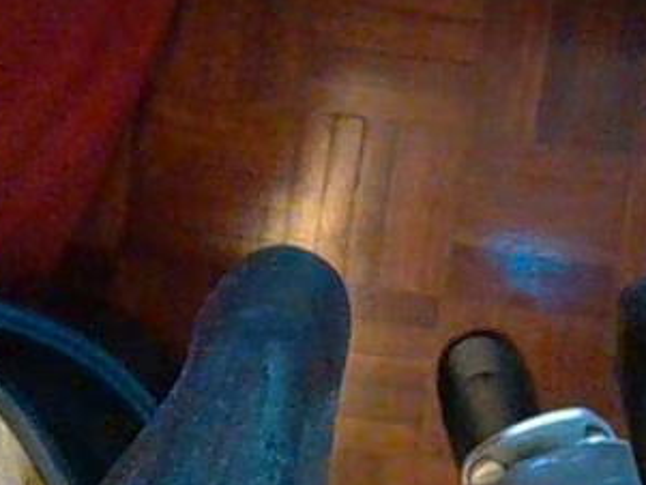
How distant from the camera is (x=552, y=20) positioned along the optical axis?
632 mm

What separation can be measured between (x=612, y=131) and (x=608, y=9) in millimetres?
90

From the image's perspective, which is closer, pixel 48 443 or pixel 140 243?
pixel 48 443

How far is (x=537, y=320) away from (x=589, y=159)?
0.128 meters

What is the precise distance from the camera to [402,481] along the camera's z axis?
66.9 centimetres

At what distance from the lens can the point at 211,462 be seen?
0.063m

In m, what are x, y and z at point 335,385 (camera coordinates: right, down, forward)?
(0.001, 0.015, 0.093)

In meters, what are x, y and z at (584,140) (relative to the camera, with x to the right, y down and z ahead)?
(0.196, -0.076, 0.635)

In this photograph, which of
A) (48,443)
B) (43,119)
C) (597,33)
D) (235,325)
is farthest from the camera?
(597,33)

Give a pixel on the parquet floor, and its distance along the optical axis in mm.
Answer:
(436, 82), 647 mm

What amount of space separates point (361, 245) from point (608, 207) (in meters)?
0.189

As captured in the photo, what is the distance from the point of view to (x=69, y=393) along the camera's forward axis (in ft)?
1.400

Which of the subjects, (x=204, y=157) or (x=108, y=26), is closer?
(x=108, y=26)

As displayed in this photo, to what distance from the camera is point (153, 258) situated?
686 millimetres

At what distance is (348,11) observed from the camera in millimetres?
650

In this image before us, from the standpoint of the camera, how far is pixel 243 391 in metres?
0.069

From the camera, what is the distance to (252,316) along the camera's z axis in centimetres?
8.2

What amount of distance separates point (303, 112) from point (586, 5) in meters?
0.226
